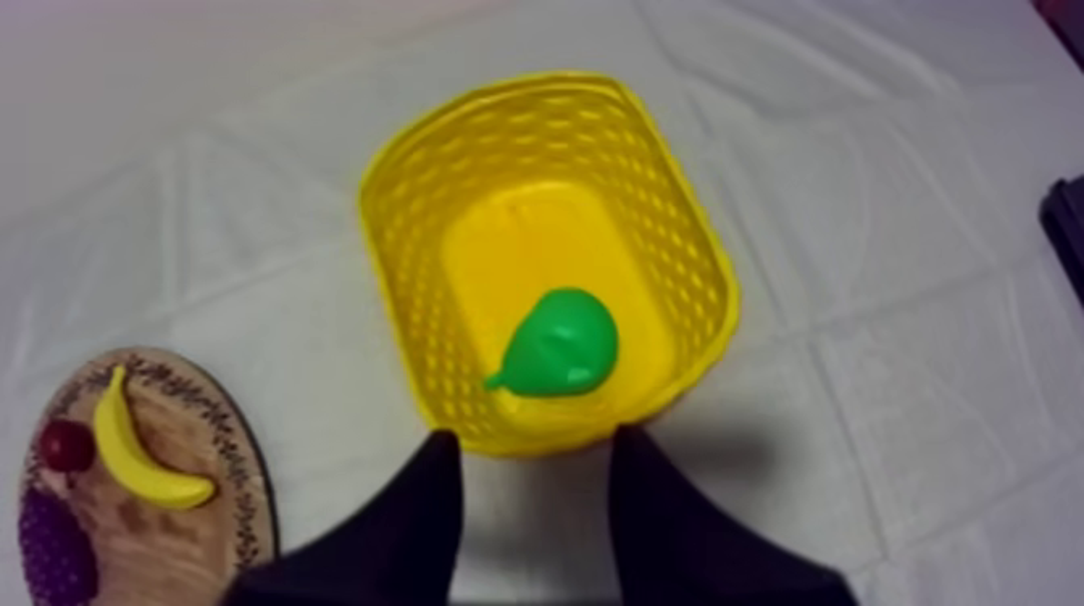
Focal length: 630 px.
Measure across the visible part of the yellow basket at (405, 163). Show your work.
Real size ≈ 17.5 cm
Edges: (387, 314), (703, 209)
Size in pixels = √((703 - 387)² + (314 - 209)²) = 333 px
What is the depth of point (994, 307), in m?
0.395
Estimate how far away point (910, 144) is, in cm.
44.2
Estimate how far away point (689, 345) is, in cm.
38.3
